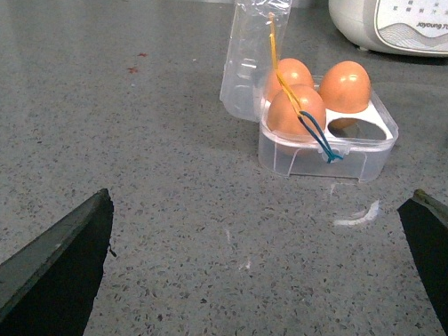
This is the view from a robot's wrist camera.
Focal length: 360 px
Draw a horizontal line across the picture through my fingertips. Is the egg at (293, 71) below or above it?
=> above
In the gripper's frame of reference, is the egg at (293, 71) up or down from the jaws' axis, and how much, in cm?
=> 3.1 centimeters down
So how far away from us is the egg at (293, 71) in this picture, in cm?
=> 27.8 centimeters
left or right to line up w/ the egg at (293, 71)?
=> right
